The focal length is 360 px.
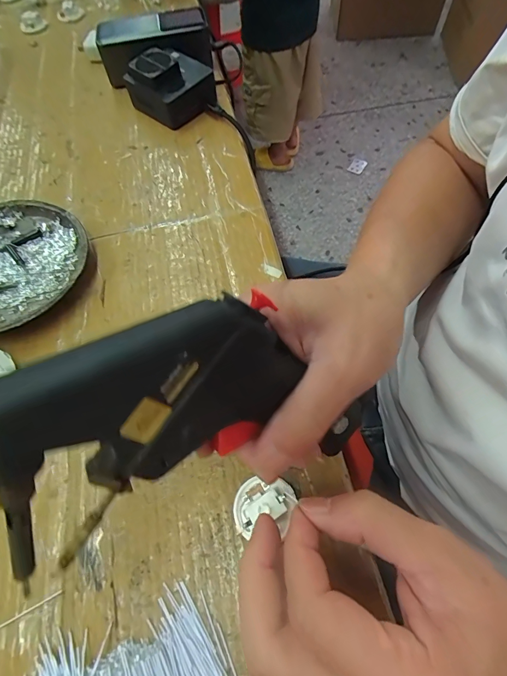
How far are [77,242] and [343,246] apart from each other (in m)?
1.153

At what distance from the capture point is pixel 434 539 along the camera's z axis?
0.156 m

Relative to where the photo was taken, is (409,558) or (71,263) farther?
(71,263)

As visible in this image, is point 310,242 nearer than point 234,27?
Yes

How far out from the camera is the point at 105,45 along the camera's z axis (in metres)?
0.423

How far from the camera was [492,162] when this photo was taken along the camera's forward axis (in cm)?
24.2

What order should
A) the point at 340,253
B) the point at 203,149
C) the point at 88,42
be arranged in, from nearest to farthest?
the point at 203,149 → the point at 88,42 → the point at 340,253

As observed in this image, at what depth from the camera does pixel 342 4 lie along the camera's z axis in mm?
2141

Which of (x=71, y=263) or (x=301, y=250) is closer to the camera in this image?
(x=71, y=263)

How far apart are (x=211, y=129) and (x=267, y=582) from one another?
428 millimetres

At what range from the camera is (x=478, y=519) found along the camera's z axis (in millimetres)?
270

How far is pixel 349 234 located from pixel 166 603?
1.347m

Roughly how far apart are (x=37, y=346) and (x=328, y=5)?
269.6cm

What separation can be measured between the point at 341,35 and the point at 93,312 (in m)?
2.720

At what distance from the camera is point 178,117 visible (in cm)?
39.8

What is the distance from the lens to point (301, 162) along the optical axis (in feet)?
5.107

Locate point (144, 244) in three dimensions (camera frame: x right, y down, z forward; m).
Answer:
(-0.100, -0.085, 0.327)

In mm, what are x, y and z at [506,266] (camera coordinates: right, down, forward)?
(157, -45, 222)

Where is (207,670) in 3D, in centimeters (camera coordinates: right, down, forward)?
(-2.4, 17.4, 18.7)

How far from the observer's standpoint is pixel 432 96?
1819 millimetres

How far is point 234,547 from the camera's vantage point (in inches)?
8.39

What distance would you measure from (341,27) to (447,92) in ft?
2.797

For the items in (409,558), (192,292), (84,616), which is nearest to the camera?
(409,558)
